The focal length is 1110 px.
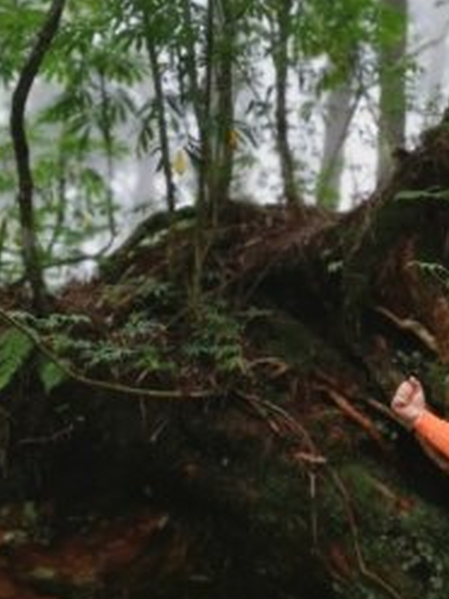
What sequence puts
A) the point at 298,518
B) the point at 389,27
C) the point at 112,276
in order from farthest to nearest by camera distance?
the point at 389,27, the point at 112,276, the point at 298,518

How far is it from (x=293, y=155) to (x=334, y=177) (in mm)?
997

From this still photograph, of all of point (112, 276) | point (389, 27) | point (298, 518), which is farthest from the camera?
point (389, 27)

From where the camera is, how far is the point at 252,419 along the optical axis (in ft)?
17.0

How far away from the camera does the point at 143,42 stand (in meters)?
5.76

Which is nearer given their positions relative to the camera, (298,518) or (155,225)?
(298,518)

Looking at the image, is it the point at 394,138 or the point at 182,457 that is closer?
the point at 182,457

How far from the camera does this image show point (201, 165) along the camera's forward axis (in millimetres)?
5530

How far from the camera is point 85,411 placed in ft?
16.7

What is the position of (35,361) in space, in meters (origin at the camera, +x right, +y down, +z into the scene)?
(-0.86, 0.28, 5.07)

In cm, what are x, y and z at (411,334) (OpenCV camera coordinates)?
(88, 17, 515)

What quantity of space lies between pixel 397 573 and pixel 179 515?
1157 millimetres

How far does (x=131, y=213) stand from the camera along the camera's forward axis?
6772 mm

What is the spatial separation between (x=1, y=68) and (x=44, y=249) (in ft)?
3.15

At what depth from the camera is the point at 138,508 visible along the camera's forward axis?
5341 mm

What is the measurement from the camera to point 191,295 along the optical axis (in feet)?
17.4

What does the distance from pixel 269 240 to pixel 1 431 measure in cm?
172

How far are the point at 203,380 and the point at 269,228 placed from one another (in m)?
1.12

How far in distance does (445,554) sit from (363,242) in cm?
150

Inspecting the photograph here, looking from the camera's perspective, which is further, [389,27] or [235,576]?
[389,27]

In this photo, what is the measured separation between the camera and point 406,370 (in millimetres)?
5099

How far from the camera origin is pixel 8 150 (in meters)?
7.52

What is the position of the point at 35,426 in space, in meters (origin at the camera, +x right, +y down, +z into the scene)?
(-0.87, 0.58, 5.10)
